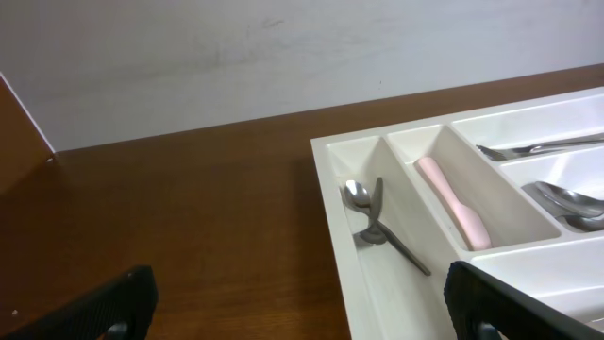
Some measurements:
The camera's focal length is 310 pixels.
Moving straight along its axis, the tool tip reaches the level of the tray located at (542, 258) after 10.0 centimetres.
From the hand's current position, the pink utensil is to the right.
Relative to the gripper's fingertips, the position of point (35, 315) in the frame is lower.
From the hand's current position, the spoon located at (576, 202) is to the right.
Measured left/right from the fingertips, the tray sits 17.5 centimetres right.
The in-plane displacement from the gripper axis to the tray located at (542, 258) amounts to 17.5 centimetres right and 8.2 centimetres down.
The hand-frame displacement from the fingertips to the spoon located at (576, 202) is 25.7 centimetres right, 8.0 centimetres down and 17.2 centimetres forward.
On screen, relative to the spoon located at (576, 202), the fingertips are lower.
